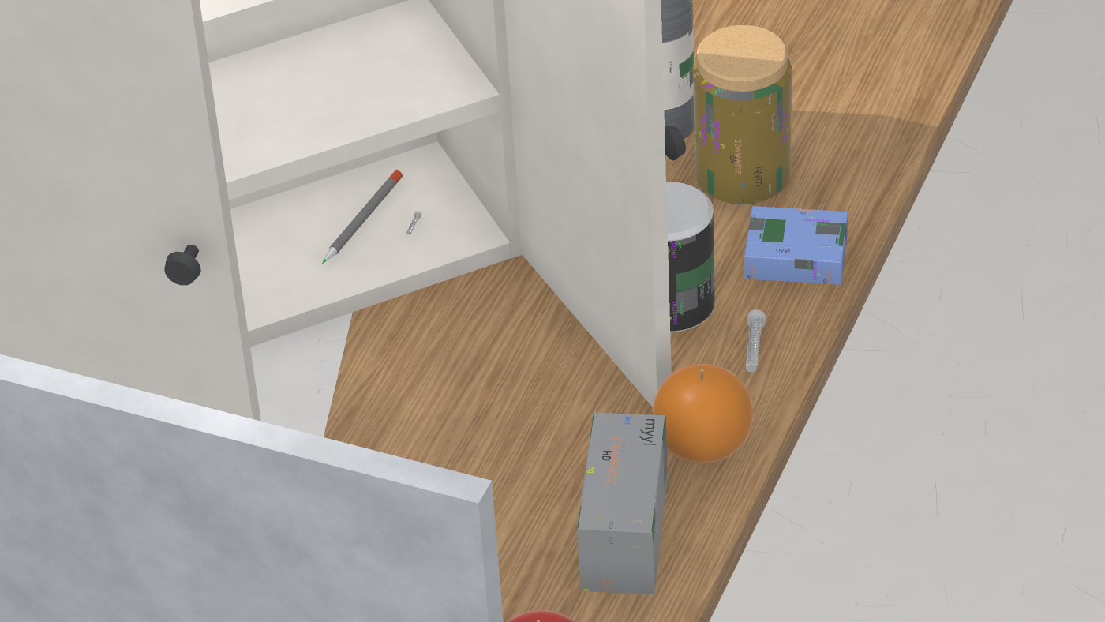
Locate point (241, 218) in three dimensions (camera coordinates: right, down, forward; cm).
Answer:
(-27.2, -8.1, 283.9)

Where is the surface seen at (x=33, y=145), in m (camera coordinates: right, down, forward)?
(-0.388, -0.124, 2.424)

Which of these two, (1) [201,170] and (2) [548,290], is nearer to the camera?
(1) [201,170]

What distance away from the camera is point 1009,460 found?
3519 millimetres

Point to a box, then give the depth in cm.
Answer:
[623,503], 248.7 cm

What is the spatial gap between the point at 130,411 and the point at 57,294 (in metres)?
0.58

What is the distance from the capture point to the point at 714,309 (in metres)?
2.75

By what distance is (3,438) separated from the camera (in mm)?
2034

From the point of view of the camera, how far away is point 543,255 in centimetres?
276.1

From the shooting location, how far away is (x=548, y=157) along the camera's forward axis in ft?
8.75

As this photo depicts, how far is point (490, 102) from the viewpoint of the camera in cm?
269.1

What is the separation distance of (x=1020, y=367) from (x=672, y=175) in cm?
87.1

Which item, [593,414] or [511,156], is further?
[511,156]

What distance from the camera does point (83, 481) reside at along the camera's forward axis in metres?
2.03

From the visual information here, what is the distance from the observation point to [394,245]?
2803 millimetres

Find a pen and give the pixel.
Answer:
(363, 215)

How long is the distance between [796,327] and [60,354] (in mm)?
616

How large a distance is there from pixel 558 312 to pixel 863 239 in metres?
0.28
